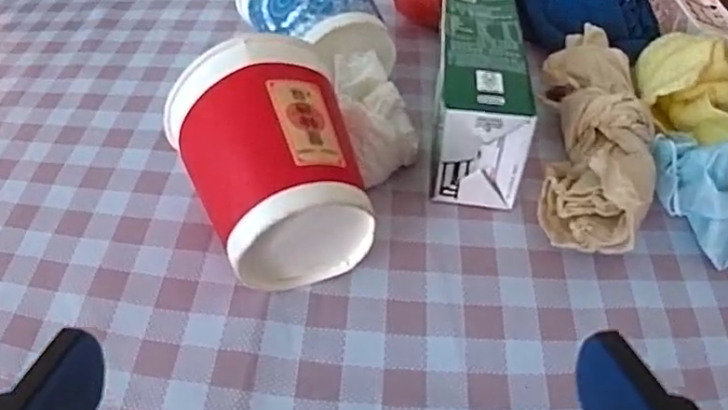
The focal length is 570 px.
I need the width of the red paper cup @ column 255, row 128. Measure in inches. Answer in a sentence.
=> The red paper cup @ column 255, row 128 is approximately 2 inches in width.
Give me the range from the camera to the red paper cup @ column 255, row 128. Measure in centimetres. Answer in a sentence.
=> Measured from the camera, the red paper cup @ column 255, row 128 is 20 centimetres away.
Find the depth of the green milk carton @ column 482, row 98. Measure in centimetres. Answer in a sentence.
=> The green milk carton @ column 482, row 98 appears at a camera distance of 21 centimetres.
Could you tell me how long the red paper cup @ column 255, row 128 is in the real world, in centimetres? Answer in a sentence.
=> Lengthwise, the red paper cup @ column 255, row 128 comes in at around 10 centimetres.
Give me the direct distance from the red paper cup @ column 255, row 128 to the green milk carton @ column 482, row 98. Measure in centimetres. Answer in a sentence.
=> The direct distance between the red paper cup @ column 255, row 128 and the green milk carton @ column 482, row 98 works out to 9 centimetres.
